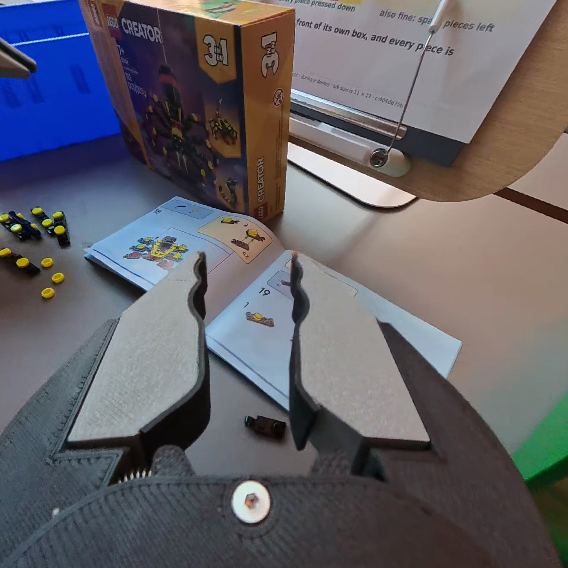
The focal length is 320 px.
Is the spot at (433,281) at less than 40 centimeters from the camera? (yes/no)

Yes.

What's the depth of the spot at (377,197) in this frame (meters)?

Estimated at 0.303 meters.

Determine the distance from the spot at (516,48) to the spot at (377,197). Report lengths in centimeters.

13.3 centimeters or so.

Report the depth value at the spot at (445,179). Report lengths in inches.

I'd say 8.5 inches.

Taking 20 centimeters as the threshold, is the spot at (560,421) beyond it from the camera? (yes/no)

No.

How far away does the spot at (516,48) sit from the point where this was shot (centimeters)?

It's about 18.5 centimeters away.

